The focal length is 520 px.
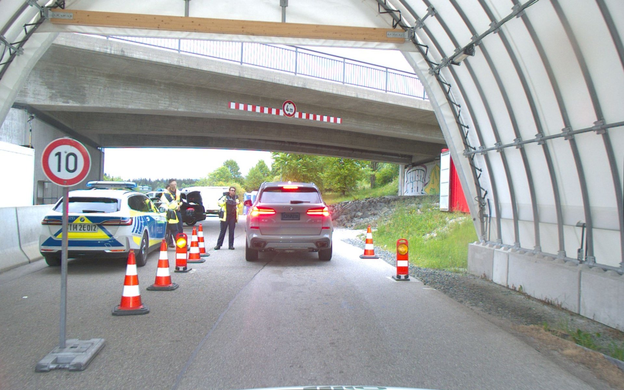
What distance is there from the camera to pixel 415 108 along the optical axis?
84.0ft

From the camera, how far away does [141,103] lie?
20.4m

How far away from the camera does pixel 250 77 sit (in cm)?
2066

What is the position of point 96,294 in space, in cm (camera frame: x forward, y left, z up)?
(780, 327, -145)

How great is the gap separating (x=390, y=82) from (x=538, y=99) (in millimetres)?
17325

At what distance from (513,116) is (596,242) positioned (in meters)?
2.42

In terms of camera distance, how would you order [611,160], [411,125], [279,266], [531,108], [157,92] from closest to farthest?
[611,160]
[531,108]
[279,266]
[157,92]
[411,125]

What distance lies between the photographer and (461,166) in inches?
436

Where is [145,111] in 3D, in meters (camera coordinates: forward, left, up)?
(20.81, 6.80, 3.03)

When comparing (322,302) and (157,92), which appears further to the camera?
(157,92)

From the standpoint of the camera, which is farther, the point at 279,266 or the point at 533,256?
the point at 279,266

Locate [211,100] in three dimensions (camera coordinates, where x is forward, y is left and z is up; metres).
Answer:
(21.97, 4.44, 3.63)

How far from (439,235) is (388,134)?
12.2 meters

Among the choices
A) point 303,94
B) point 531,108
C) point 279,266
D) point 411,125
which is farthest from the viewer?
point 411,125

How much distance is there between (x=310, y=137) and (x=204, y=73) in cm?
1152

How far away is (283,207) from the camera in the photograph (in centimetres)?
1121

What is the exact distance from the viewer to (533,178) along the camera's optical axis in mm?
8783

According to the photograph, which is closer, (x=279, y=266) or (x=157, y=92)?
(x=279, y=266)

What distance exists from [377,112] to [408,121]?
251 centimetres

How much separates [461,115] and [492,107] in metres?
1.48

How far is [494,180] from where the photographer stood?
1024cm

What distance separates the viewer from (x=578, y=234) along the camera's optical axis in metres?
8.08

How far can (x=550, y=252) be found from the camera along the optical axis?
28.2 ft
